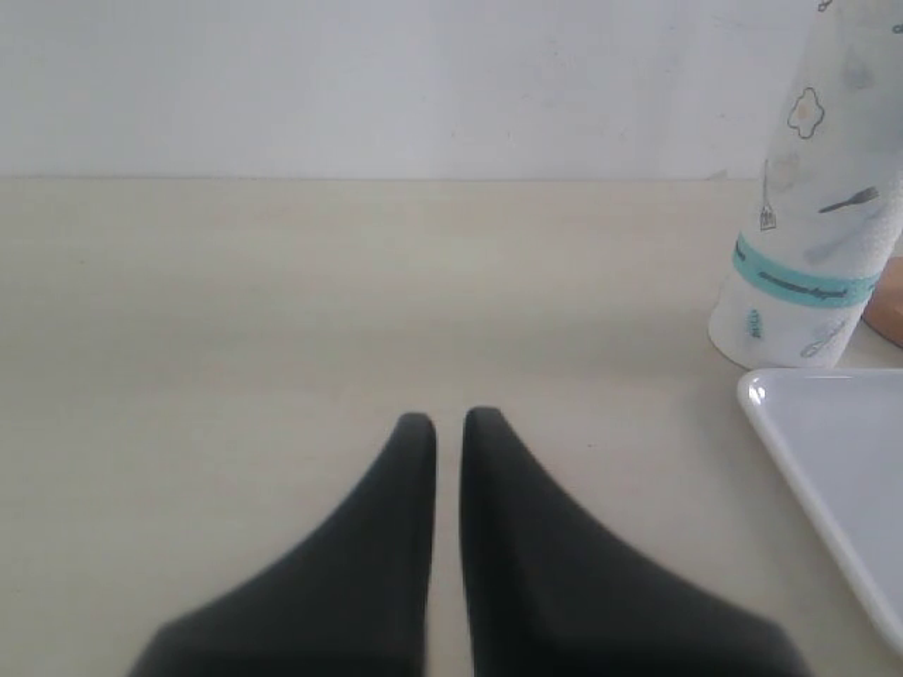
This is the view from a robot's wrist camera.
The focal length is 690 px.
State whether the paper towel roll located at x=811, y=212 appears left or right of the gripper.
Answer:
Right.
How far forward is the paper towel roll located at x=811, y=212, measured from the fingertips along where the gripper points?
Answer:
26.8 cm.
